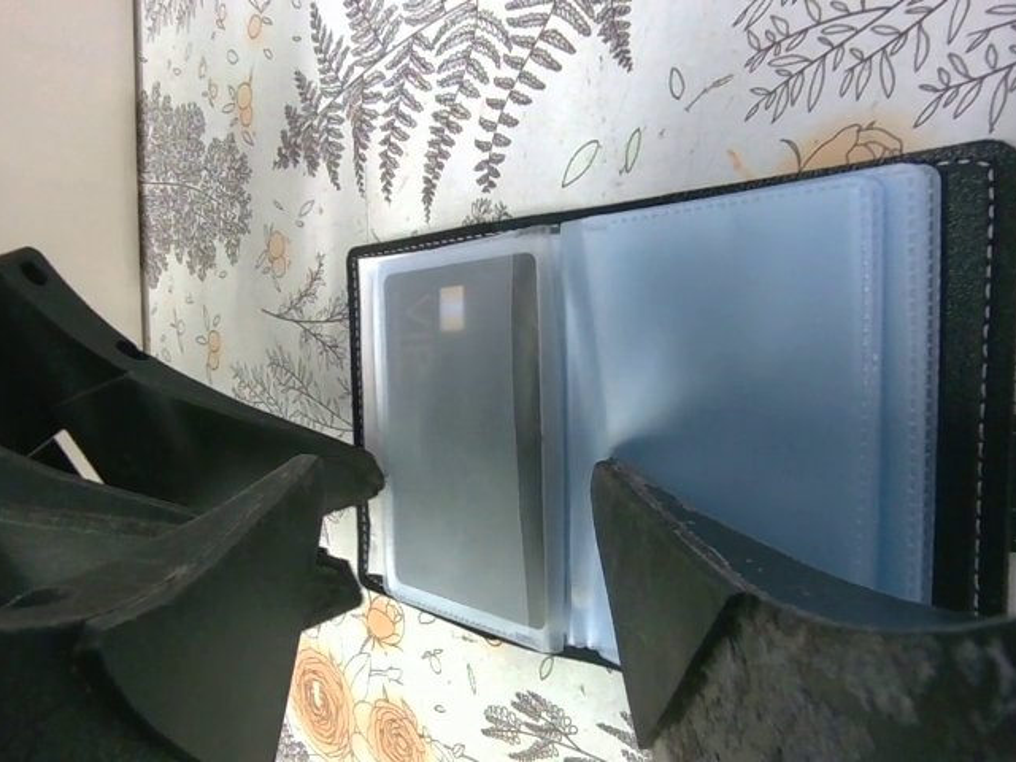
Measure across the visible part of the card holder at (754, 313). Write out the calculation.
Actual span ~ 13.9 cm
Opposite edges: (381, 465), (990, 374)
Span in pixels = sqrt((990 - 381)**2 + (465 - 374)**2) = 616 px
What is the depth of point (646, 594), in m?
0.11
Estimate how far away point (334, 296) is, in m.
0.22
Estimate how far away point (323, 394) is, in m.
0.23
